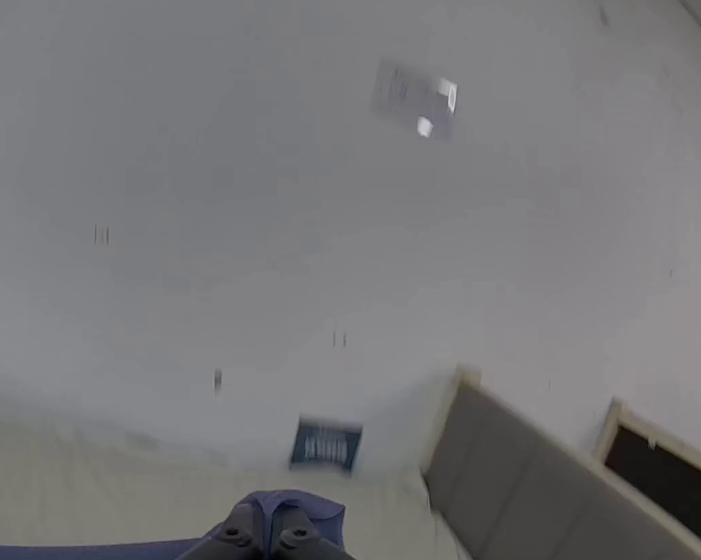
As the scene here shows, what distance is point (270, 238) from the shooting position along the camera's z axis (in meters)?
0.88

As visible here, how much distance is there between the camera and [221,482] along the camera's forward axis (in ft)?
2.39

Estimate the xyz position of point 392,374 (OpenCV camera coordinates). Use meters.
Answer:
(0.113, 0.242, 0.987)

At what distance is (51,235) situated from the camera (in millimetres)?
726

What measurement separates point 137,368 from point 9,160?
639 millimetres

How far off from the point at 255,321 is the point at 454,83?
0.83m

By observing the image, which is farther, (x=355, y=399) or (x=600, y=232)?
(x=600, y=232)

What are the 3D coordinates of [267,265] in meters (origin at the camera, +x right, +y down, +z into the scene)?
(-0.191, -0.035, 0.880)

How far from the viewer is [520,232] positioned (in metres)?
1.07

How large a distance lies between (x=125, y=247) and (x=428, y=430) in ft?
3.04

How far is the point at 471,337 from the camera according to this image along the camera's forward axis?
1.05 metres

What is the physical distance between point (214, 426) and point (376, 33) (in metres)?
1.10

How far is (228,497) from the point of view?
2.212 feet

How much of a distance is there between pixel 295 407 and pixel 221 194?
0.55m

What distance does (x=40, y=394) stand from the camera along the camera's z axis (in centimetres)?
72.9

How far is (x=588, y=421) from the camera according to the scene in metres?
1.24

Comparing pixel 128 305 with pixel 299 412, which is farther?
pixel 299 412

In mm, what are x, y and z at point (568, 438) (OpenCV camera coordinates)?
(833, 536, 1217)

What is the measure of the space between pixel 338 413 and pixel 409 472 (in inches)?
10.62

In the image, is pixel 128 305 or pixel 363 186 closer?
pixel 128 305

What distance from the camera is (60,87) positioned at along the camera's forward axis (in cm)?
69.5
